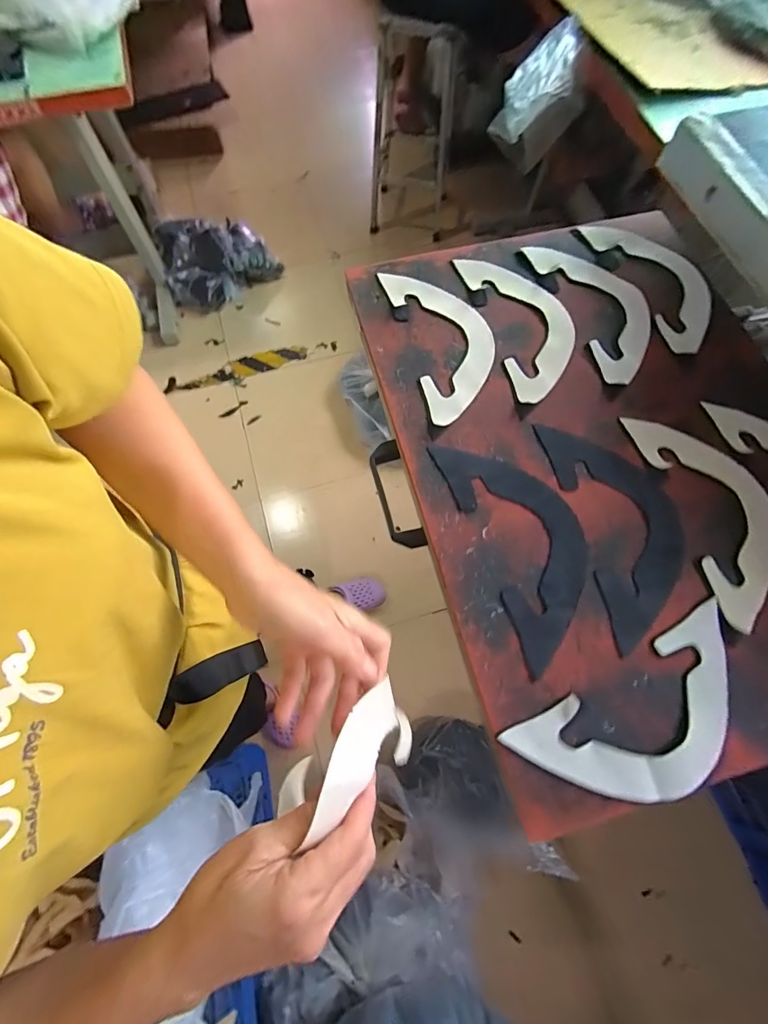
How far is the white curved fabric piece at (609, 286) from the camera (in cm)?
57.2
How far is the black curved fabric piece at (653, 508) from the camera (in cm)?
47.1
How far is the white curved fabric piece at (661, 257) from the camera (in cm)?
58.9
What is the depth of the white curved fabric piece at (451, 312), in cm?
55.0
